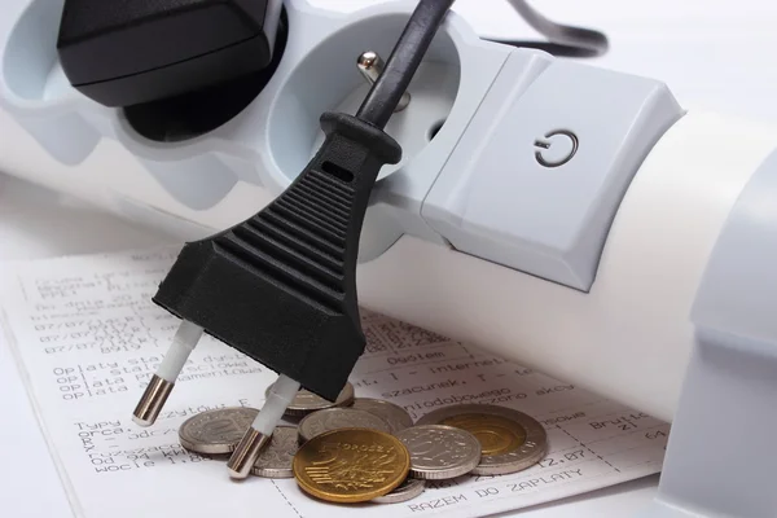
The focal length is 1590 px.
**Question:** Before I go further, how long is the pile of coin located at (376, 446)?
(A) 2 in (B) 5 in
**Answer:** (A) 2 in

